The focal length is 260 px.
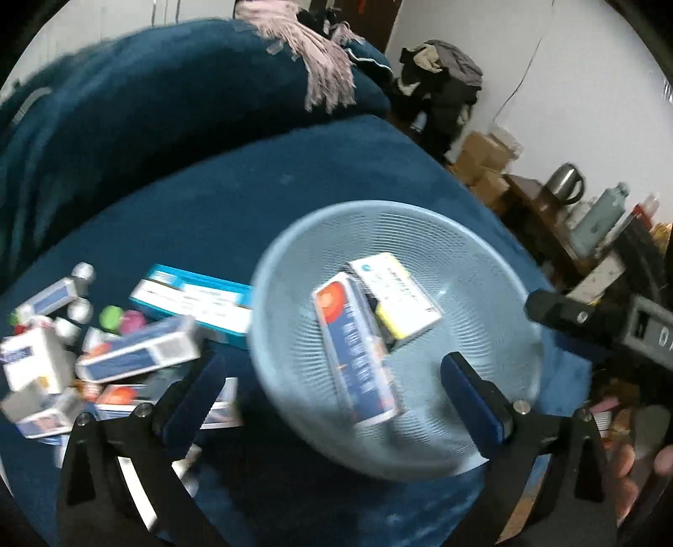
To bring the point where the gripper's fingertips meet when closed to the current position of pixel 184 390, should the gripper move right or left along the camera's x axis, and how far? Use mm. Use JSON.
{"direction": "left", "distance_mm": 52}

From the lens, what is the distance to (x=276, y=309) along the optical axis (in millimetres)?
191

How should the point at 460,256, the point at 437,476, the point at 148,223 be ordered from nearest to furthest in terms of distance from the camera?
the point at 437,476 → the point at 460,256 → the point at 148,223

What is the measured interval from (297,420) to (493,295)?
0.738ft

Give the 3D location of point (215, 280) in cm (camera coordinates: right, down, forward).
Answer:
(-11.6, 0.0, 23.3)

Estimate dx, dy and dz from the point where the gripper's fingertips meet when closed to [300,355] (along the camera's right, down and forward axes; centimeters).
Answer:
(-2.8, 2.6, 7.4)

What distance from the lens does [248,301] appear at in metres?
0.22

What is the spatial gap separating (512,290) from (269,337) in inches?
9.12

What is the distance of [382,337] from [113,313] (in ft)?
0.93

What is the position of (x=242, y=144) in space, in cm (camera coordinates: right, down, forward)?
(-17.9, -26.2, 42.5)

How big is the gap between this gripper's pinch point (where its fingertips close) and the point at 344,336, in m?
0.06

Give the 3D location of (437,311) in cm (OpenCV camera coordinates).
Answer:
(10.1, 3.0, 23.9)

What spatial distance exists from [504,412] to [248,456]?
0.19 meters

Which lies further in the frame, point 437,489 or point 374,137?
point 374,137

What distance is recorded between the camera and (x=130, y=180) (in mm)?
297

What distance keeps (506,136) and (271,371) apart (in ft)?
5.69

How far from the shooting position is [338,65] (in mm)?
432

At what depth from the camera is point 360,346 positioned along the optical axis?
18.1cm

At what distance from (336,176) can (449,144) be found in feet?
4.86

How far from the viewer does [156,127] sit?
0.28 meters

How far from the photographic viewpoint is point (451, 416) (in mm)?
185

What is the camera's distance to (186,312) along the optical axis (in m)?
0.20

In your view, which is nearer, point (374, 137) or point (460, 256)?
point (460, 256)

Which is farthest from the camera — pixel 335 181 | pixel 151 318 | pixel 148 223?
pixel 335 181

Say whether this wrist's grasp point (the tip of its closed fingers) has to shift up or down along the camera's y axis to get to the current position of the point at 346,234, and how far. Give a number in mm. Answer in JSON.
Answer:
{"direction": "up", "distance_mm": 80}

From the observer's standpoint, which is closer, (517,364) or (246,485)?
(246,485)

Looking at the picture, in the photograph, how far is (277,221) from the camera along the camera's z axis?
1.088ft
